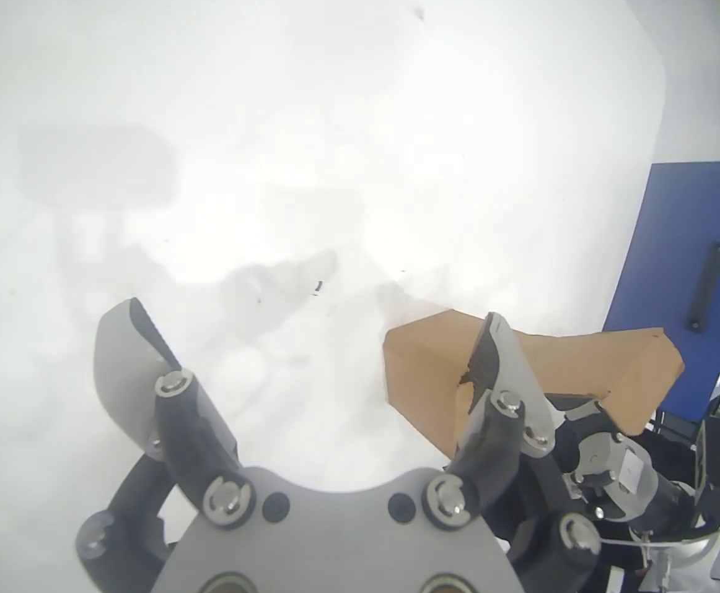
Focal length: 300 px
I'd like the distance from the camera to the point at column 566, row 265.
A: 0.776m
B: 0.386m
B
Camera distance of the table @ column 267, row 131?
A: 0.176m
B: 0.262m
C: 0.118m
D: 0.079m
A
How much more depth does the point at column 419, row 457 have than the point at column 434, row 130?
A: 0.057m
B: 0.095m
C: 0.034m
B
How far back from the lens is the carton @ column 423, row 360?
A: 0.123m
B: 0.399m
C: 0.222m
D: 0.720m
C
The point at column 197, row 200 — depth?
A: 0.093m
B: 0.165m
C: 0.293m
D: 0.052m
B
